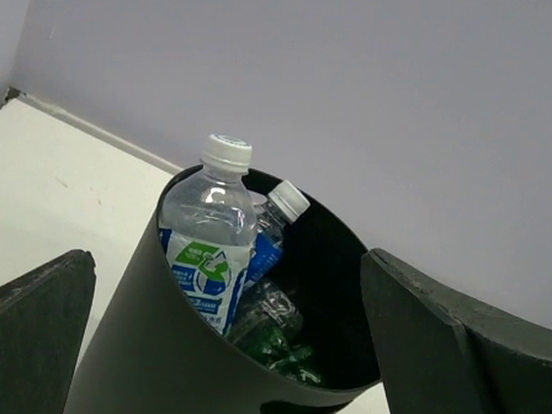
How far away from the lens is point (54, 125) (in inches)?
27.47

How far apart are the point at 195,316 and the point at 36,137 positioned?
1.710 feet

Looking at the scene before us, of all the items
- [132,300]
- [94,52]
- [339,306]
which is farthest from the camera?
[94,52]

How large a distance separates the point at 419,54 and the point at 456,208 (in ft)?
0.943

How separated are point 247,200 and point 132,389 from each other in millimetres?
143

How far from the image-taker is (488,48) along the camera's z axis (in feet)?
2.253

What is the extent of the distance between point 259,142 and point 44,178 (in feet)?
1.081

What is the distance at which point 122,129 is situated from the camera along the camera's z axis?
77.2 centimetres

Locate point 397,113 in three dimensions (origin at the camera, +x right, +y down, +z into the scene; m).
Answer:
(0.184, -0.142, 0.747)

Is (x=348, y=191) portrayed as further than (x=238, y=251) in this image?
Yes

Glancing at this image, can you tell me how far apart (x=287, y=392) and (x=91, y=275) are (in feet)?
0.505

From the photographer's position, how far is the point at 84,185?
0.637 metres

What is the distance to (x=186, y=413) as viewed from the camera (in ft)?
0.946

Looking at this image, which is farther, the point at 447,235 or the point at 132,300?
the point at 447,235

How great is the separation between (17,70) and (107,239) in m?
0.337

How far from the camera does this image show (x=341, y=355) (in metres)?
0.369

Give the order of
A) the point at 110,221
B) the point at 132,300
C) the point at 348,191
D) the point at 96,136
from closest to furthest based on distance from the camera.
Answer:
the point at 132,300
the point at 110,221
the point at 96,136
the point at 348,191

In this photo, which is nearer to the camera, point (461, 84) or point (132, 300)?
point (132, 300)

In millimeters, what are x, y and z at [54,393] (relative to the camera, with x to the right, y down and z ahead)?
(-56, 47, 117)

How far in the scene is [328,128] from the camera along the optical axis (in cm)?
76.3

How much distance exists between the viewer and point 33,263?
0.508 m

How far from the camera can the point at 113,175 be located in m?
0.686

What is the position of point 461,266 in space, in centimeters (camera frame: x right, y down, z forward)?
(34.6, 11.2, 92.2)
